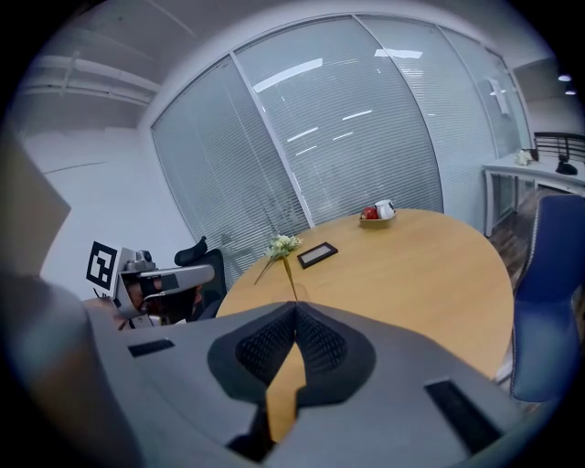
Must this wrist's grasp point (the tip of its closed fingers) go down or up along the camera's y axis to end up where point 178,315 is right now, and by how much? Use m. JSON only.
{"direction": "down", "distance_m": 0.078}

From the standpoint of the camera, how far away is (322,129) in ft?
2.48

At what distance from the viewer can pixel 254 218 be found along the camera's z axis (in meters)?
1.04

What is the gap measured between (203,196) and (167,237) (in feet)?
1.80

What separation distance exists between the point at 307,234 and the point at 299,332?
31.16 inches

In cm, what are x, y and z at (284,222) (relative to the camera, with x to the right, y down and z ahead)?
(-7.4, -8.7, 102.1)

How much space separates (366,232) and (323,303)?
0.39m

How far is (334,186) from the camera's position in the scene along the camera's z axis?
0.87m

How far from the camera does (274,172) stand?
2.973 ft

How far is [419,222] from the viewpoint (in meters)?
0.44

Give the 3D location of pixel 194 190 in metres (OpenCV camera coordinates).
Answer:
(-0.879, -0.382, 1.024)

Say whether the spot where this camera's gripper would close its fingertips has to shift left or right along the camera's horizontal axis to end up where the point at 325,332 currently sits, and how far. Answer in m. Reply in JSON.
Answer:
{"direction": "right", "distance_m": 0.025}

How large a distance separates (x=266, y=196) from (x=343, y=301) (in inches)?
33.78

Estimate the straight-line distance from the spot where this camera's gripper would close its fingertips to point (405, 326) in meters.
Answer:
0.25

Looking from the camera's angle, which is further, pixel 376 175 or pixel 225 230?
pixel 225 230

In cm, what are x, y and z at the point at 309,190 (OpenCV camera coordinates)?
(9.9, -29.6, 90.8)

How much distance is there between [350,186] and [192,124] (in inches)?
54.33

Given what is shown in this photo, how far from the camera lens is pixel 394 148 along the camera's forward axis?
71.7 cm

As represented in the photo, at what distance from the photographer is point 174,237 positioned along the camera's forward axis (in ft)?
3.53

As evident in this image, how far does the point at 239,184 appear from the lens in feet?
3.17

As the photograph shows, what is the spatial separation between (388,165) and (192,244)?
5.841 feet

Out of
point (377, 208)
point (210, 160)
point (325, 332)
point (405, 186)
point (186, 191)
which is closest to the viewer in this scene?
point (325, 332)

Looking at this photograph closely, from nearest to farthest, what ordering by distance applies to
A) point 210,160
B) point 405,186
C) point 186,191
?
point 405,186
point 210,160
point 186,191

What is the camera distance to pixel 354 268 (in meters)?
0.40

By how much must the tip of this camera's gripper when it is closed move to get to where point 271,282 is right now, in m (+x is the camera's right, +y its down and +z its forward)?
(-0.082, 0.137, 0.412)

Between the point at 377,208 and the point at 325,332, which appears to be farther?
the point at 377,208

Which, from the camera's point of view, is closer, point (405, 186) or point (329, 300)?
point (329, 300)
